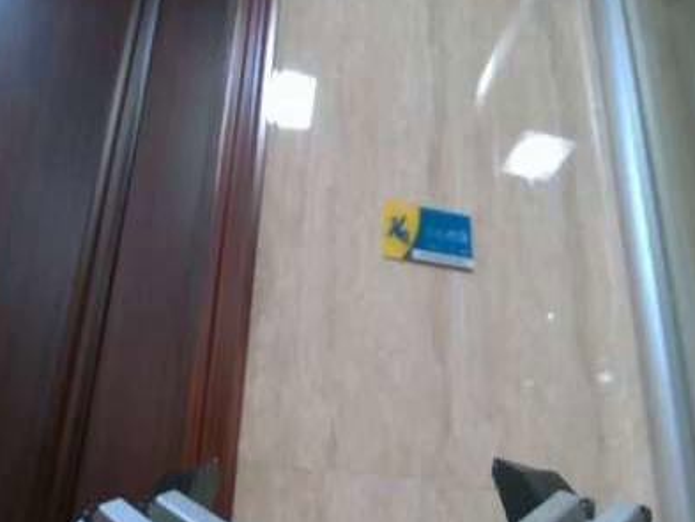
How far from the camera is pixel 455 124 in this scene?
2.622 ft

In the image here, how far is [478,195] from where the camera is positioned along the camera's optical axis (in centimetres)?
77.0

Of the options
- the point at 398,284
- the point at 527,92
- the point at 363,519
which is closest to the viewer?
the point at 363,519

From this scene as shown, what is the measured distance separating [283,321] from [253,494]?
15.0cm

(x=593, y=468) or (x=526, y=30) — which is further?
(x=526, y=30)

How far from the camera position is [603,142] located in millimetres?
849

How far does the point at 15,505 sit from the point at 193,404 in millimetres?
228

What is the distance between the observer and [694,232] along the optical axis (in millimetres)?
758

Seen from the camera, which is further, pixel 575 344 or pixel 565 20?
pixel 565 20

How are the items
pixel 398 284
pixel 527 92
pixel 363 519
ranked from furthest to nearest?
pixel 527 92
pixel 398 284
pixel 363 519

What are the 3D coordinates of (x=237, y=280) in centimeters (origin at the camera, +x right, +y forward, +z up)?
(-12.4, 64.6, -1.6)

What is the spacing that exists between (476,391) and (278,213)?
0.286m

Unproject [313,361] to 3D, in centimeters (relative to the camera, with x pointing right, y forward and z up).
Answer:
(-3.8, 65.2, -8.6)

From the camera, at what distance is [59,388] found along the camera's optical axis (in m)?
0.671

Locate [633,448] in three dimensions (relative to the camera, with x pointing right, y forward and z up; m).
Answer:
(0.344, 0.694, -0.169)

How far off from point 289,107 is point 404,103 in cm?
15.8

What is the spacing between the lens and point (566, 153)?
82.6cm

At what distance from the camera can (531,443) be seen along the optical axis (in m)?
0.669

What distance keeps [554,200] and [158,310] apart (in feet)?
1.767

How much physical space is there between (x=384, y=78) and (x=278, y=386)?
1.172 feet

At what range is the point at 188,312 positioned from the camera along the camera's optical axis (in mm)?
727

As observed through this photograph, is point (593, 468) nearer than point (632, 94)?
Yes

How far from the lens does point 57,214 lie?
744 millimetres
